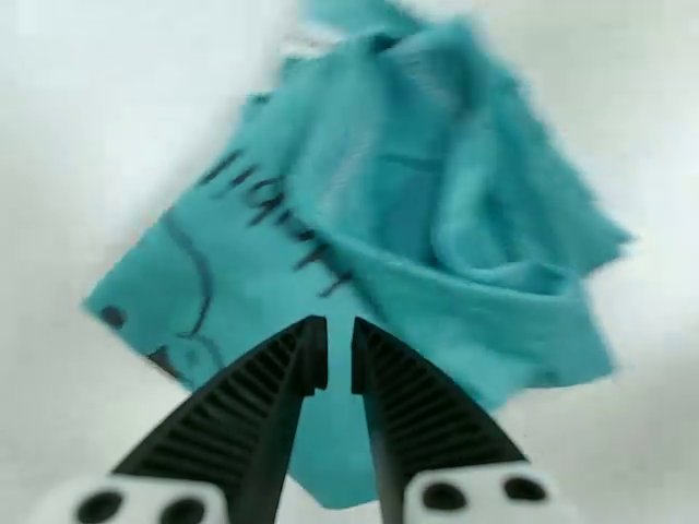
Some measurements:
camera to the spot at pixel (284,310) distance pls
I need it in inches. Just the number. 7.5
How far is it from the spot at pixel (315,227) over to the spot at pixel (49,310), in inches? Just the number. 4.9
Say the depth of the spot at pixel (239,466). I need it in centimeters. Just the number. 8.3
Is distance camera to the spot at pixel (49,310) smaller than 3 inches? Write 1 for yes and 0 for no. 0
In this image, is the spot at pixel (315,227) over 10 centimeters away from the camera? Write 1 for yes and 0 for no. 1
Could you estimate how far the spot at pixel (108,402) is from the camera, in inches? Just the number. 8.9
